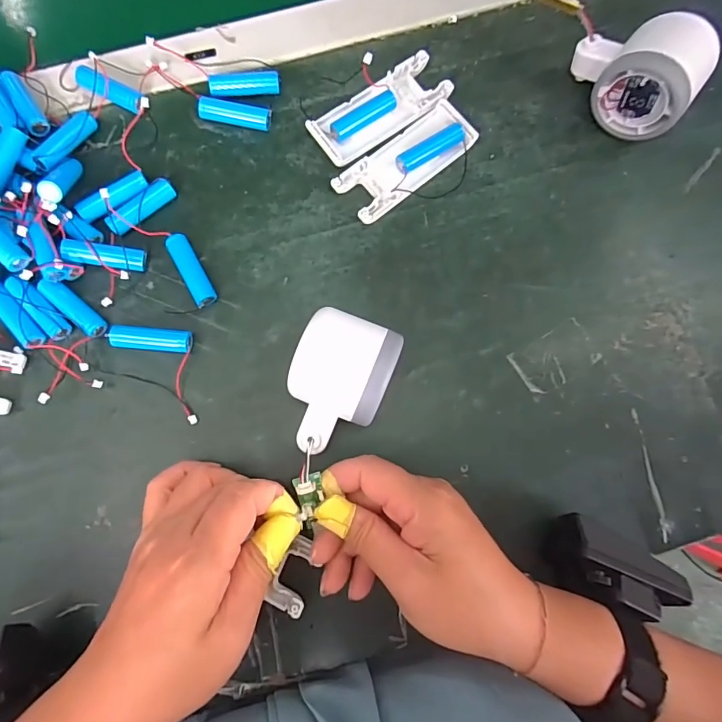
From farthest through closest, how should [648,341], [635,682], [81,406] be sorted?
[648,341]
[81,406]
[635,682]

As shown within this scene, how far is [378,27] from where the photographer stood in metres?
0.35

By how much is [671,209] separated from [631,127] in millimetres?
65

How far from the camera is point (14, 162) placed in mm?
296

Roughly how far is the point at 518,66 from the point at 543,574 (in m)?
0.36

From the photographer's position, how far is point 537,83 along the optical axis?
35.5cm

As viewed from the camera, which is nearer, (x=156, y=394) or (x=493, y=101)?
(x=156, y=394)

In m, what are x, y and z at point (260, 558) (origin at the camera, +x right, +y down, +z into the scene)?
(-0.051, 0.099, 0.228)

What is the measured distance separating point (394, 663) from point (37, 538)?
9.07 inches

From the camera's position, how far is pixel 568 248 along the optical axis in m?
0.33

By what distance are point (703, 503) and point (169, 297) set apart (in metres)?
0.37

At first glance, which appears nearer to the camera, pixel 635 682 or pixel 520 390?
pixel 635 682

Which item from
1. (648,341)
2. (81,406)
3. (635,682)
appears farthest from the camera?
(648,341)

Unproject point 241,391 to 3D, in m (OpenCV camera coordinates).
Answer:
(-0.079, 0.020, 0.299)

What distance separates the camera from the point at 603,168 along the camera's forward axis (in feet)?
1.14

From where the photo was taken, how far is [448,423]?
30.5cm

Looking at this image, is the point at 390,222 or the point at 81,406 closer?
the point at 81,406

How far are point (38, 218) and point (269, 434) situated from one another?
200 millimetres

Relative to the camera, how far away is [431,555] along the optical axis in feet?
0.74

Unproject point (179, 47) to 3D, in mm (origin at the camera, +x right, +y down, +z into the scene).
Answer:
(-135, -233, 335)

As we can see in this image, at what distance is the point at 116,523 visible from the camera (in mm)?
280

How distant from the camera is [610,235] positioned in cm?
33.6

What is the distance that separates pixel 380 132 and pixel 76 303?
24.4 cm
